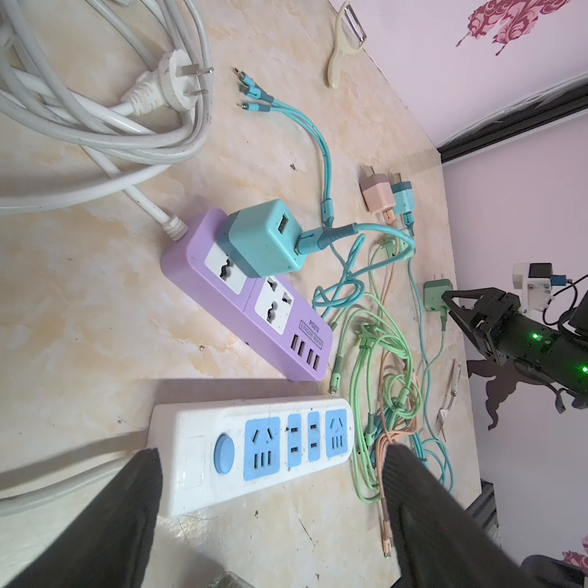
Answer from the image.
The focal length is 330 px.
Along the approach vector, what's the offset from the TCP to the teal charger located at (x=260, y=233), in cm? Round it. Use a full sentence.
Measured along the approach axis, the fingertips are short of the teal charger located at (x=260, y=233) by 12 centimetres.
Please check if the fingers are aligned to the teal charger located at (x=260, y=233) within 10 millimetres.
No
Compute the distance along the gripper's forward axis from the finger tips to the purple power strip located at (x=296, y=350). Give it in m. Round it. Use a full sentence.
In the gripper's forward direction, the gap from the tips to the purple power strip located at (x=296, y=350) measures 0.15 metres.
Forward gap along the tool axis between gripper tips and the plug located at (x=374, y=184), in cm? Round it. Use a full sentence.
For the fingertips to be even with the plug located at (x=374, y=184), the arm must advance 38 centimetres.
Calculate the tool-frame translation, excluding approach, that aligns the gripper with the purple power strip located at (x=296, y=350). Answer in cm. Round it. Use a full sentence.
It's 2 centimetres right and 8 centimetres down in the gripper's frame.
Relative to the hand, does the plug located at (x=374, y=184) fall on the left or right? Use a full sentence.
From the hand's current position, the plug located at (x=374, y=184) is to the right.
